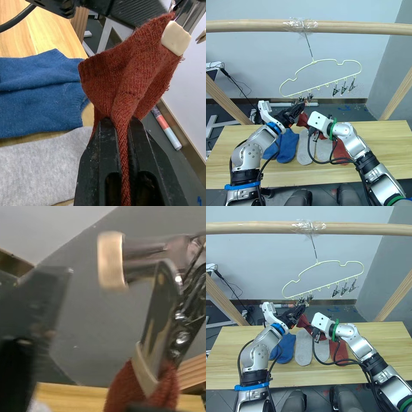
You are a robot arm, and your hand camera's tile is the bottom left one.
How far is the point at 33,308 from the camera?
0.237ft

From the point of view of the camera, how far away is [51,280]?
3.34 inches

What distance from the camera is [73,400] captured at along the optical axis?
384mm

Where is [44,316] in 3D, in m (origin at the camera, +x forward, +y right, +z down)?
(0.070, -0.013, 0.002)

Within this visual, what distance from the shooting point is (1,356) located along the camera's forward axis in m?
0.066

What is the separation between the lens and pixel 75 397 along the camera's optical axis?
0.389m

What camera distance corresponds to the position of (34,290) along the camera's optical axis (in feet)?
0.257

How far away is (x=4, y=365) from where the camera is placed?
6.8 centimetres

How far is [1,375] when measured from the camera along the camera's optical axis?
6.8 cm

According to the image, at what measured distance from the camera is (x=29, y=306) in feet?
0.239
